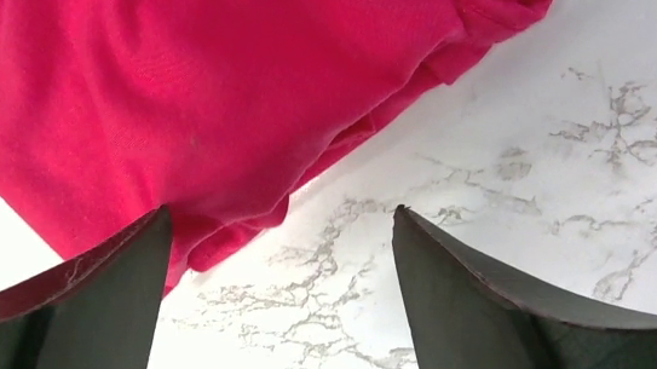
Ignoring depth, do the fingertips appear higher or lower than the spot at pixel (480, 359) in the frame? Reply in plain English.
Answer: The fingertips are higher in the frame.
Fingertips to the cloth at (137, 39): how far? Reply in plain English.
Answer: The cloth is 7.0 cm away.
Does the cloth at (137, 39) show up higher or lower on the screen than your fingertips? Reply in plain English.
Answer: The cloth at (137, 39) is higher in the image.
